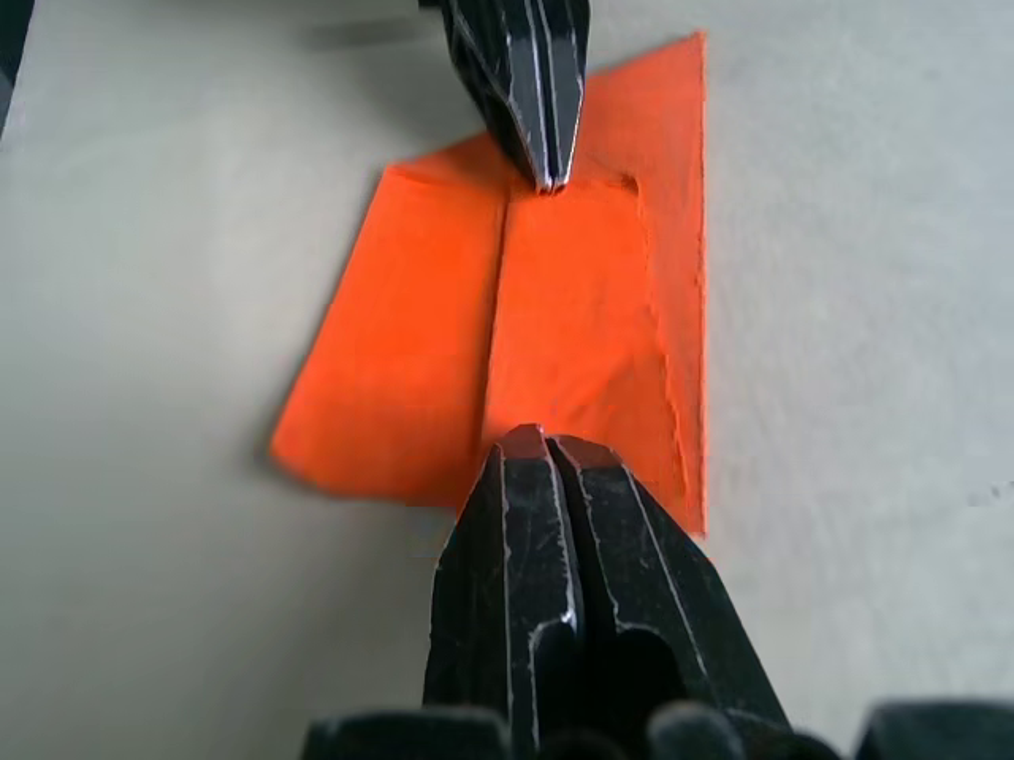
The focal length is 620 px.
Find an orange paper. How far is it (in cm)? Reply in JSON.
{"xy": [498, 307], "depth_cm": 12.3}
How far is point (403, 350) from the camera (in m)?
0.119
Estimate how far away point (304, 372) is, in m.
0.117
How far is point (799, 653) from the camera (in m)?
0.093
